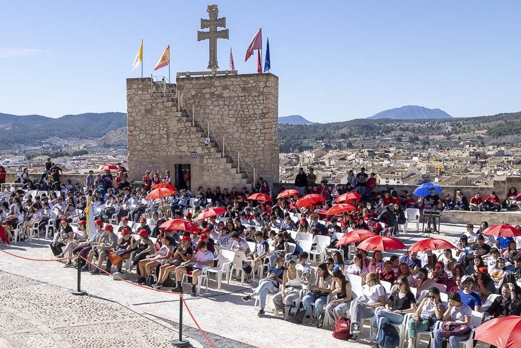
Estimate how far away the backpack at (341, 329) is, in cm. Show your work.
Edge pixels: (341, 316), (341, 340)
Actual size ≈ 36.7 cm
Apparent size = 340 - 316 = 24 px
Focal length ≈ 610 px
Distance from the camera = focal length × actual size / apparent size = 610 × 36.7 / 24 = 932.8 cm
